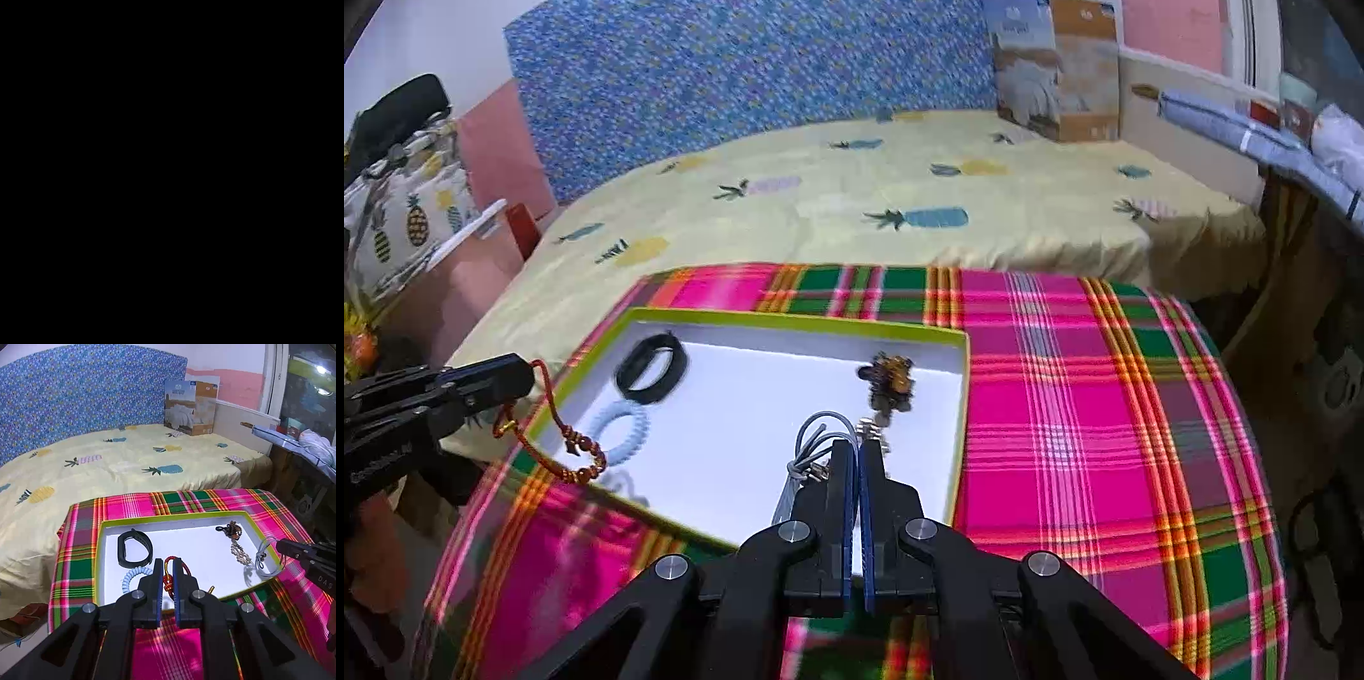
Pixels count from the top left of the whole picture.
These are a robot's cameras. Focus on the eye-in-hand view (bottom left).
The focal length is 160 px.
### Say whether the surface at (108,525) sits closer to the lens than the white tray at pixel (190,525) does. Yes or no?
yes

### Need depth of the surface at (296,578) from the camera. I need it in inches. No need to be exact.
9

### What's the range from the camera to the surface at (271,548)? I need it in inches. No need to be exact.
9

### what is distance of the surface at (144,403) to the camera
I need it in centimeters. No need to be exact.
120

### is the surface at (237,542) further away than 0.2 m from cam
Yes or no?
yes

